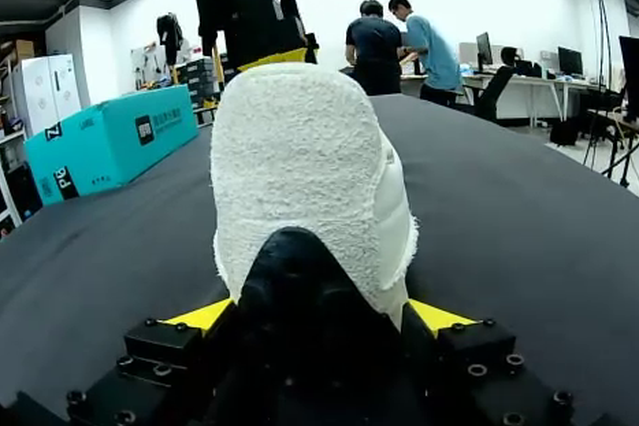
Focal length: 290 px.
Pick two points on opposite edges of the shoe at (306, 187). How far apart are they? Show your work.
Actual size ≈ 7.0 cm
Edges: (210, 171), (409, 205)
Apparent size = √((409 - 210)² + (205 - 171)²) = 202 px
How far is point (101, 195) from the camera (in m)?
0.398
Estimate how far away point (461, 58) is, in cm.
294.2
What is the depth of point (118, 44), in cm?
275.5
